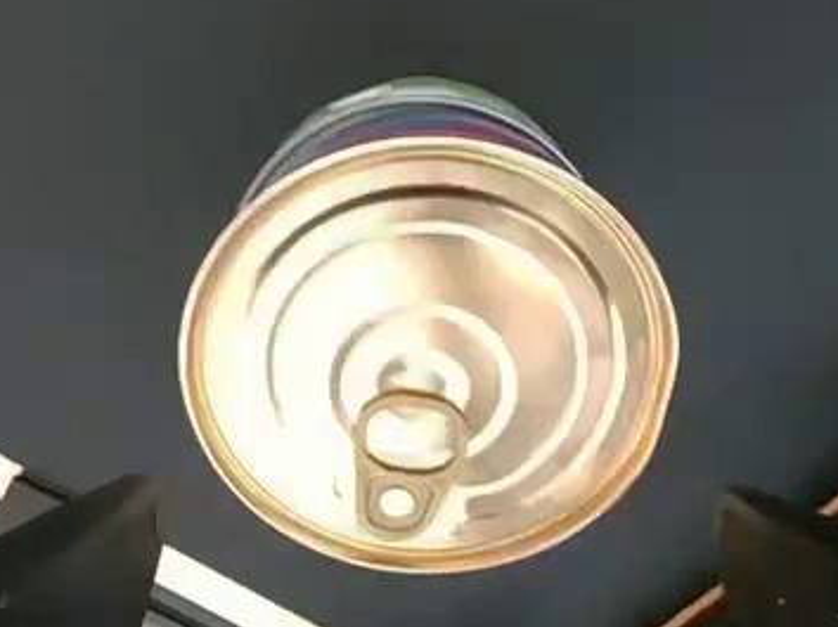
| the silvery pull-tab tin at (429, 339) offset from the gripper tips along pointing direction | 3 cm |
